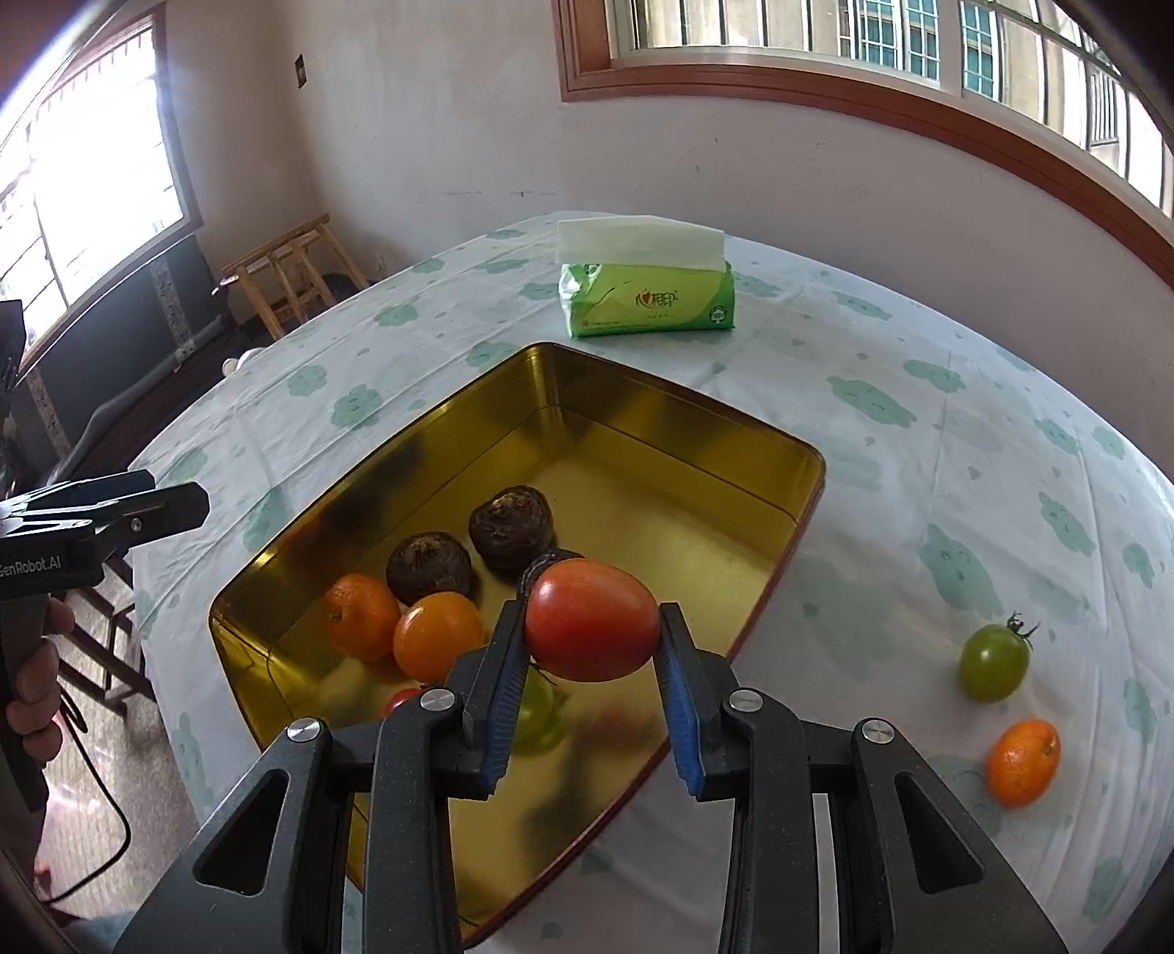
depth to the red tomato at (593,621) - 10.2 centimeters.
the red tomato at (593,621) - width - 3.3 centimeters.
